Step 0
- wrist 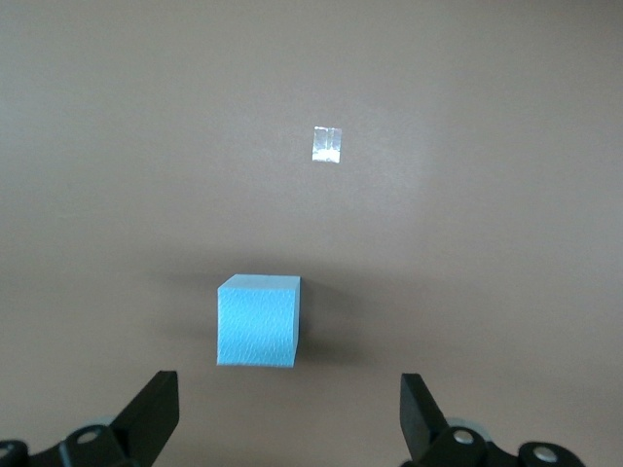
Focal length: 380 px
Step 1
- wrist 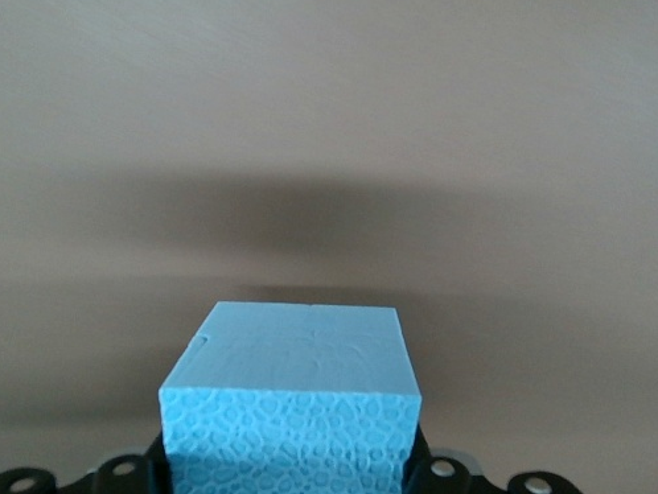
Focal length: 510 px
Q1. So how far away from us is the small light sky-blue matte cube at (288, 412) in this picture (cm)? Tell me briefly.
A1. 12 cm.

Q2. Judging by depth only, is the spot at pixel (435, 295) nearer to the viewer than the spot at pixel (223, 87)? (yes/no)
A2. No

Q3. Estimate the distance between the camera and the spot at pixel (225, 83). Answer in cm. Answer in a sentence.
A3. I'd say 19 cm.

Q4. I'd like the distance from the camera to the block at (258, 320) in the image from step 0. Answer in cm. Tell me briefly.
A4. Approximately 28 cm.

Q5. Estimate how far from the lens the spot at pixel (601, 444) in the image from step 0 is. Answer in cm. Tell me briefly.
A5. Looks like 36 cm.

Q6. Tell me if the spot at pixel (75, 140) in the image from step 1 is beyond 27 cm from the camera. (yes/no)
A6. No

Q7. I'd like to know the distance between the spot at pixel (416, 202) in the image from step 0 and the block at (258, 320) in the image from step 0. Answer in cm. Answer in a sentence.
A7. That's roughly 17 cm.

